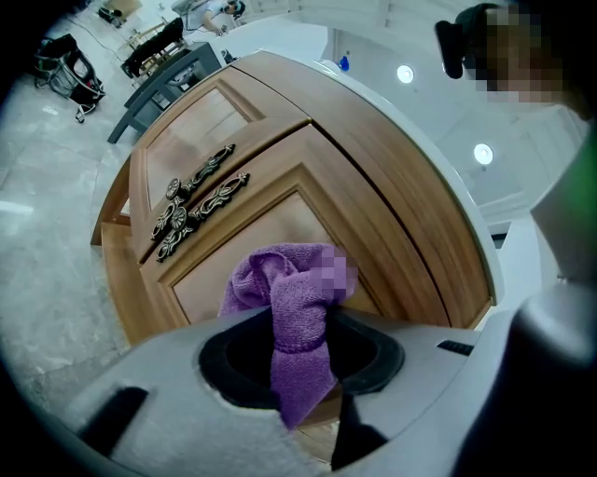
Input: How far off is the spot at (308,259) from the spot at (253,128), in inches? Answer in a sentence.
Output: The spot at (308,259) lies at a distance from the spot at (253,128) of about 5.7 inches.
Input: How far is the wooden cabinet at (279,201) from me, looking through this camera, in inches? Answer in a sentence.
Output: Seen from the camera, the wooden cabinet at (279,201) lies at a depth of 4.6 inches.
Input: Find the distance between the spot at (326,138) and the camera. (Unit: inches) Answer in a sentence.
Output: The picture puts the spot at (326,138) at a depth of 4.5 inches.
